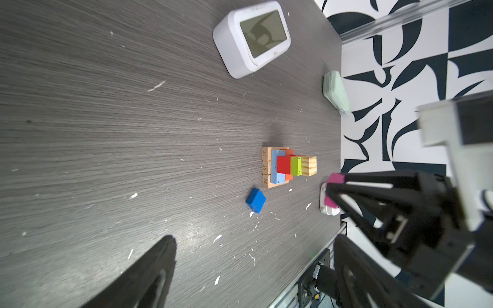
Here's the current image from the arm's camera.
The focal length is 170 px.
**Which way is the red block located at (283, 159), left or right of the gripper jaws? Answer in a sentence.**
It's right for the red block located at (283, 159).

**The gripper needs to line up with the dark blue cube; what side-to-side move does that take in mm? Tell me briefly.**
Roughly 10 mm right.

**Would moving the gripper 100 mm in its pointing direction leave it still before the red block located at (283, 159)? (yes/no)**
yes

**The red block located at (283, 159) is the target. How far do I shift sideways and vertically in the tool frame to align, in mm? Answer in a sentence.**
You'd move 62 mm right and 73 mm down.

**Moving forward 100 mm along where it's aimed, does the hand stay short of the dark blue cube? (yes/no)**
yes

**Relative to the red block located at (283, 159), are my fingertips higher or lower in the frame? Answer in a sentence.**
The fingertips are lower in the frame.

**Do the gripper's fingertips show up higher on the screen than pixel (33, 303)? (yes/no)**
Yes.

